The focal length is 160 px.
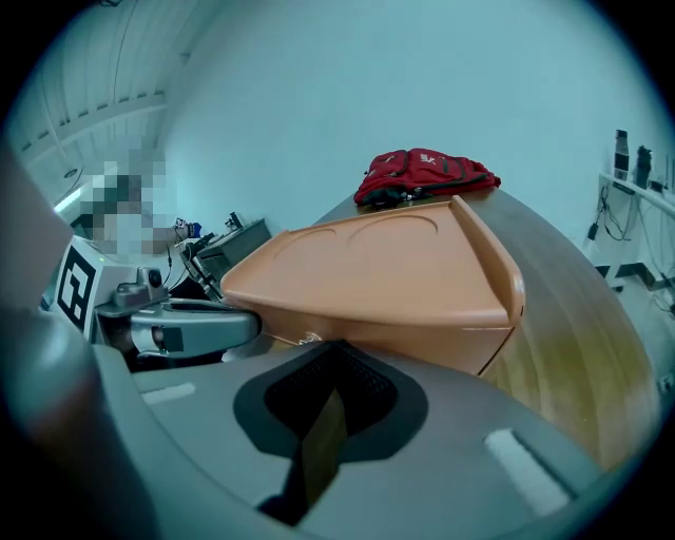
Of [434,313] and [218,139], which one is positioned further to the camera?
[218,139]

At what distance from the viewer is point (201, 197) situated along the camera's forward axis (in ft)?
4.723

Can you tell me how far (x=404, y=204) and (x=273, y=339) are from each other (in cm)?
45.1

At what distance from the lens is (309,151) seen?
0.801m

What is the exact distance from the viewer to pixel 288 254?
174mm

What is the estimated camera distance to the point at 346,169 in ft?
2.625

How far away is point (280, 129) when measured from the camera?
760mm

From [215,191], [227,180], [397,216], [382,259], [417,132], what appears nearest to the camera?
[382,259]

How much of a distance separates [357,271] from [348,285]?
0.013m

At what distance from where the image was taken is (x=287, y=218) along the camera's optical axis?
116.9 cm

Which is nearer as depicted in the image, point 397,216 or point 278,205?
point 397,216

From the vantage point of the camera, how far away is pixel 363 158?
28.85 inches

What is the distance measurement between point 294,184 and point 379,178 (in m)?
0.703

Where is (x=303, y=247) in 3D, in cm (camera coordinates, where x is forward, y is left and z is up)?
(17.6, 3.9, 2.1)

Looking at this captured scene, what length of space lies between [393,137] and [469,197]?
1.725ft

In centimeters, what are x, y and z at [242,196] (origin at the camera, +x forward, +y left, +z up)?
(120.4, 83.8, 60.5)

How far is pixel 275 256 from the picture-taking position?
0.185 meters

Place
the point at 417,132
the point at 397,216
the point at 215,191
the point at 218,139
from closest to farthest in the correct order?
the point at 397,216 → the point at 417,132 → the point at 218,139 → the point at 215,191

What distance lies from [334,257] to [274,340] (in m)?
0.106

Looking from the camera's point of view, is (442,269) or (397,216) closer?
(442,269)

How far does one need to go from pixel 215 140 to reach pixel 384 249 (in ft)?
5.561

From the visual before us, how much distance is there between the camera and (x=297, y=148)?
2.652 feet

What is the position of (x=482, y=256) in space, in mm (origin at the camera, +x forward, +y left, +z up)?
(91, -103, 7)
